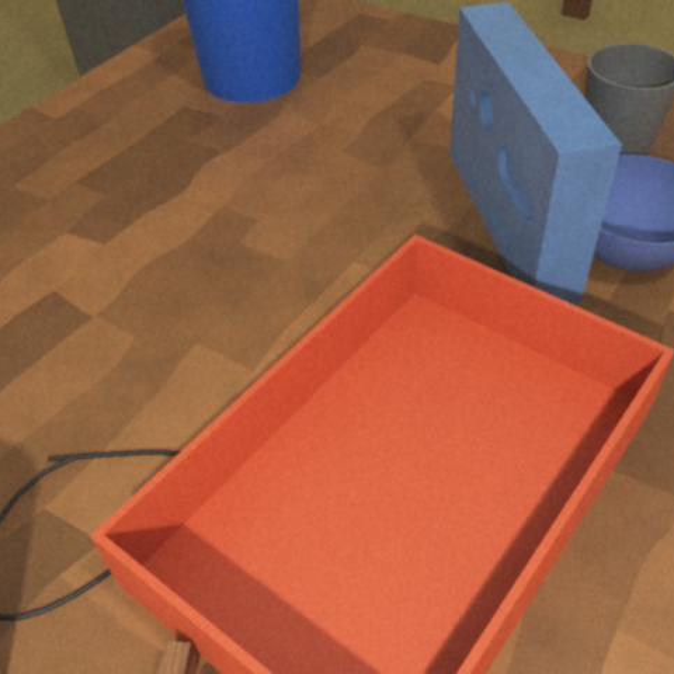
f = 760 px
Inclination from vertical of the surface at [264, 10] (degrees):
2
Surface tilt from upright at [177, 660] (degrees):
89
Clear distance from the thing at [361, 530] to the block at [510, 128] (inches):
1.3
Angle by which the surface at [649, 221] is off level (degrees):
42
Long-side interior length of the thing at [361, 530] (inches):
11.1
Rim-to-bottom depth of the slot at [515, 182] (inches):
0.2
